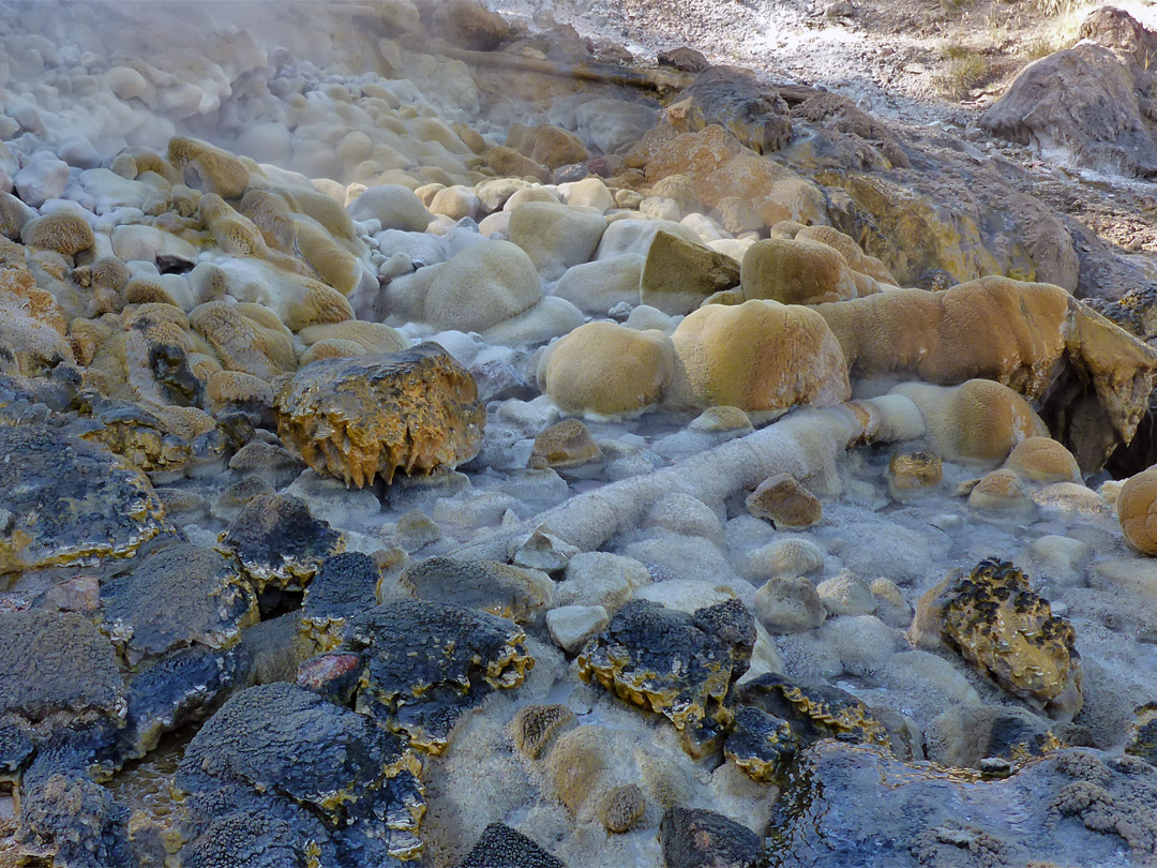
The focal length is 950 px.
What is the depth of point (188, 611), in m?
1.93
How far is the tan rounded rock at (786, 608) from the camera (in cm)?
220.1
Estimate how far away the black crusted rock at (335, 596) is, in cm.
200.2
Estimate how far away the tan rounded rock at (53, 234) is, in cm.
370.9
